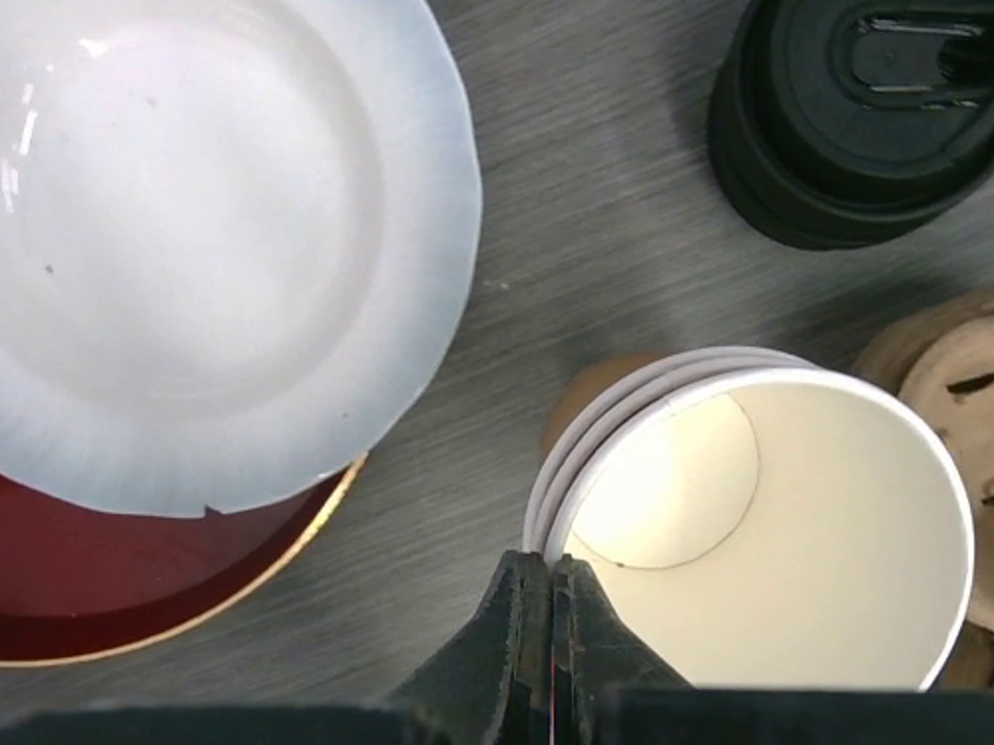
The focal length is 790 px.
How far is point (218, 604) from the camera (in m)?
0.287
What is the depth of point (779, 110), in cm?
22.1
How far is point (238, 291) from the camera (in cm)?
27.8
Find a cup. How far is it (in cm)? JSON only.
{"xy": [769, 516], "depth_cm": 20.6}
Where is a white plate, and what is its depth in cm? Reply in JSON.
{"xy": [202, 196], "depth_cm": 27.2}
